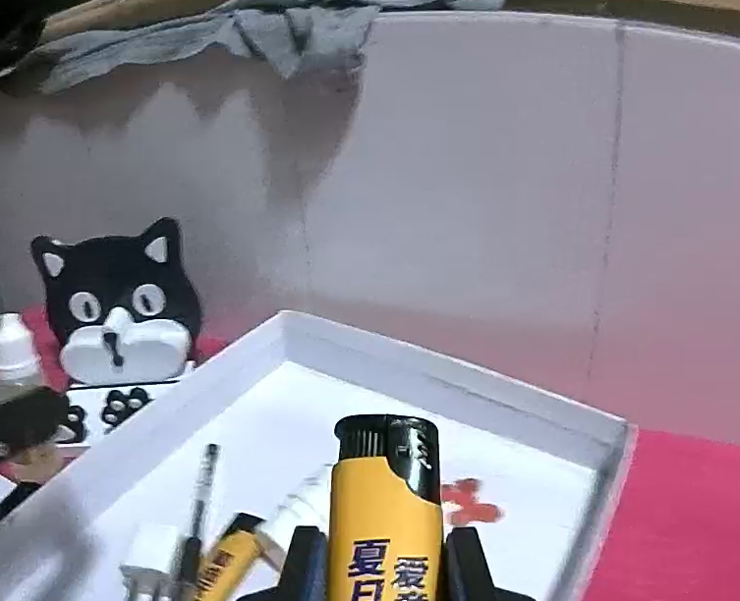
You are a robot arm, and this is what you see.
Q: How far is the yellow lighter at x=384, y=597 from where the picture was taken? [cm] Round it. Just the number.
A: 10
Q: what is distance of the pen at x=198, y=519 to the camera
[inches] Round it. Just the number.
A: 12
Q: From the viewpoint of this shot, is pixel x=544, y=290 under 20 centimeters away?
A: nope
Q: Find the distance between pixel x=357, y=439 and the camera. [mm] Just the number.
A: 128
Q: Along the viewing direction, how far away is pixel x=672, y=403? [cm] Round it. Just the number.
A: 35
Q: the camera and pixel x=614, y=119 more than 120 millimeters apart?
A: yep
